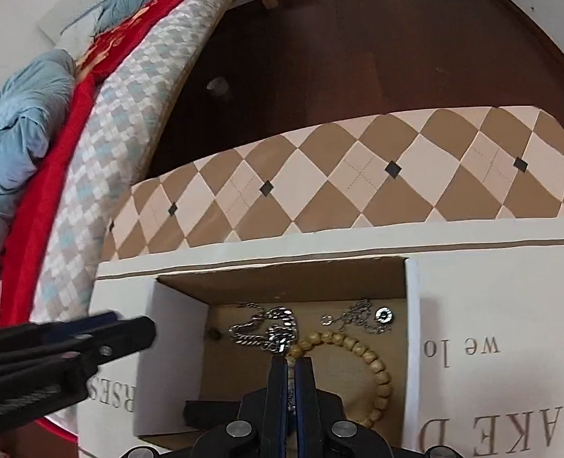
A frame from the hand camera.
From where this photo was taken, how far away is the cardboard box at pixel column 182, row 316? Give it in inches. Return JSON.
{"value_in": 9.3}
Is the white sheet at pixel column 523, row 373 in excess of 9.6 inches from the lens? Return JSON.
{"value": false}
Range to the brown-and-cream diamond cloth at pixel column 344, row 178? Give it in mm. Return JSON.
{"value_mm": 277}
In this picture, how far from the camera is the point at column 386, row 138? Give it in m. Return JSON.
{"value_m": 0.281}
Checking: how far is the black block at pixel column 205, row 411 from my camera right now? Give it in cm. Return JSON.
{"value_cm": 17.4}
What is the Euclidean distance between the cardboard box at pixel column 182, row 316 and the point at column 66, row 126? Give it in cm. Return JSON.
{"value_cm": 59.5}
